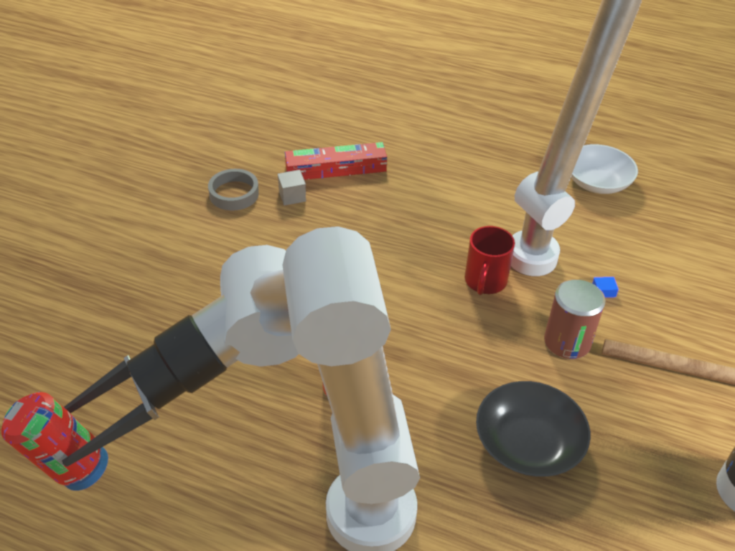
### If you measured from the camera, would the block located at 291,187 or the can located at 573,318 be closer?
can

### At what distance from the camera does the spot at 343,191 appear in feet?
5.2

### Is the spot at 39,21 or the mug located at 489,267 the nearer one?
mug located at 489,267

